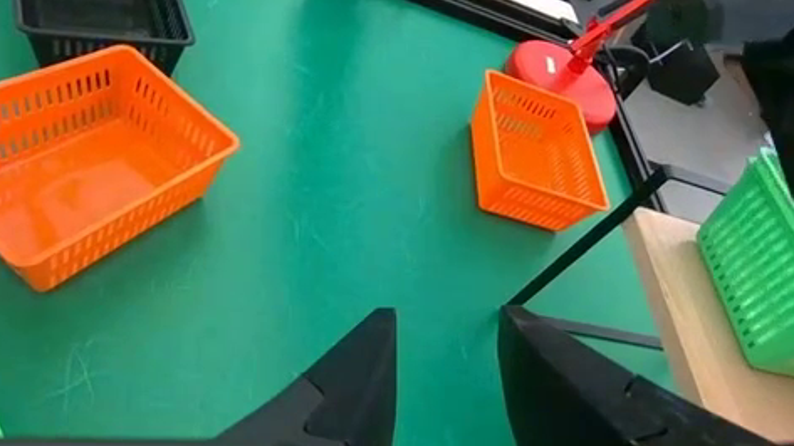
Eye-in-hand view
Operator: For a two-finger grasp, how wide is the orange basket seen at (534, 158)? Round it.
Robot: About 5 in
